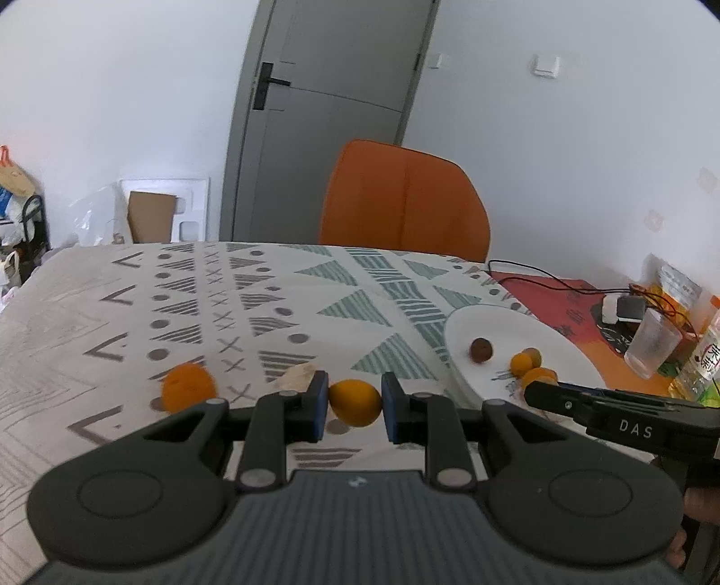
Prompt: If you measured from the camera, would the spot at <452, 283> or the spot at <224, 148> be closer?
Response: The spot at <452, 283>

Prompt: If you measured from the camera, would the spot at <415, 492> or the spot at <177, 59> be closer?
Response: The spot at <415, 492>

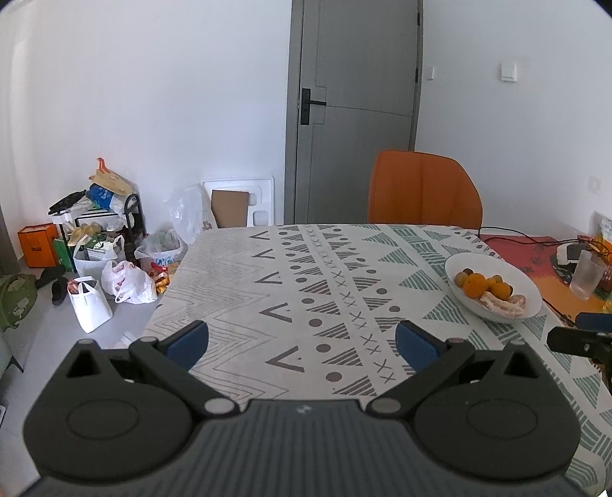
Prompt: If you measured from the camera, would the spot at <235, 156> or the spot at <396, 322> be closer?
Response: The spot at <396, 322>

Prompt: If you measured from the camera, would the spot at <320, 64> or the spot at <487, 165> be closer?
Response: The spot at <487, 165>

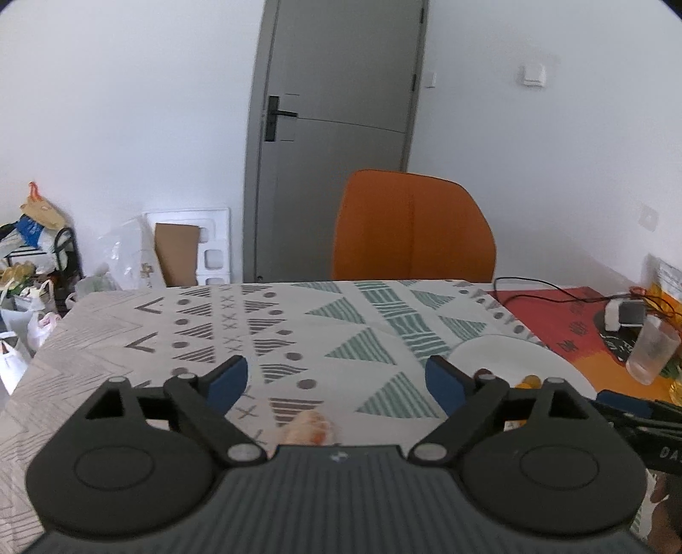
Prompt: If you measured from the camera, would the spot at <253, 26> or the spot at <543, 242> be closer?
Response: The spot at <543, 242>

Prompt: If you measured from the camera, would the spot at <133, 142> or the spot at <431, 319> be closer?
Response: The spot at <431, 319>

